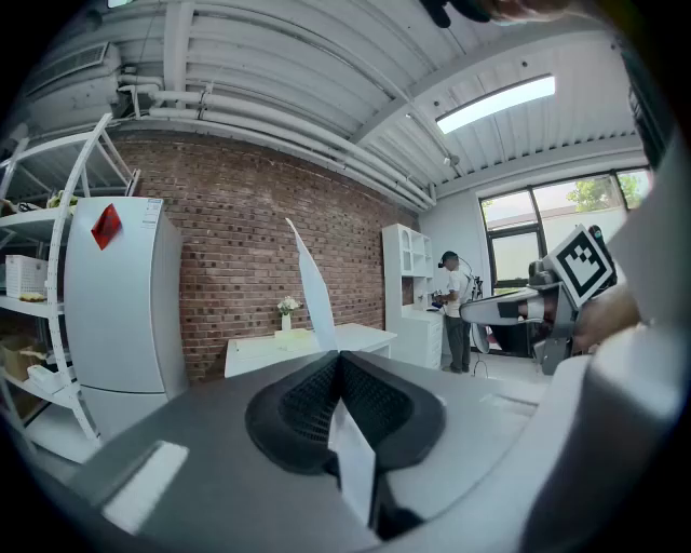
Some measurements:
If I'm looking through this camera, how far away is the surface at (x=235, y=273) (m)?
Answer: 1.12 metres
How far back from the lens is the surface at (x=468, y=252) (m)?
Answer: 2.27 metres
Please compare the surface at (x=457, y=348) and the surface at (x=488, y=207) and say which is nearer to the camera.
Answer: the surface at (x=457, y=348)
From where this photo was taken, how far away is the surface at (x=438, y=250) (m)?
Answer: 2.64 metres
